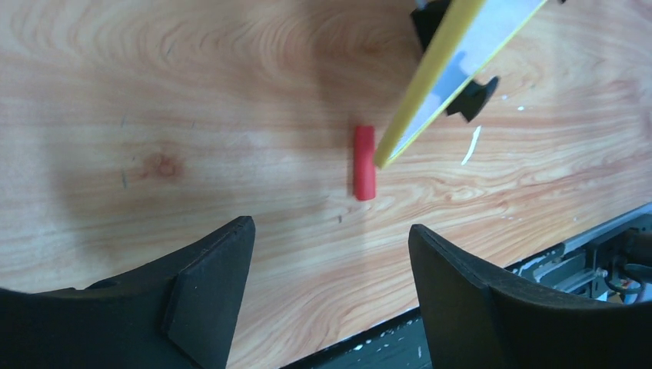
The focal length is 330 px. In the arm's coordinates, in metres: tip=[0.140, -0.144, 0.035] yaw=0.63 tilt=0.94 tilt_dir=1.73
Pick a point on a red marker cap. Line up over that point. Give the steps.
Red marker cap: pixel (363, 161)
Spot straight below the gripper: (298, 218)
Gap right in the image ~ 0.037 m
Gap up in the image ~ 0.031 m
Image right, in the arm's axes = (cos(yaw), sin(yaw)) = (cos(0.63), sin(0.63)) = (0.808, 0.589)
Image up, in the arm's axes = (-sin(yaw), cos(yaw)) = (-0.589, 0.808)
Move = gap right * image right + gap up * image up = 0.037 * (0.808, 0.589) + 0.031 * (-0.589, 0.808) = (0.012, 0.047) m
Goal = tip + move = (0.140, -0.144) + (0.012, 0.047) = (0.152, -0.097) m
Distance to move = sqrt(0.012**2 + 0.047**2) = 0.049 m
Lined up to begin with (within 0.02 m)? 0.049 >= 0.02, so no
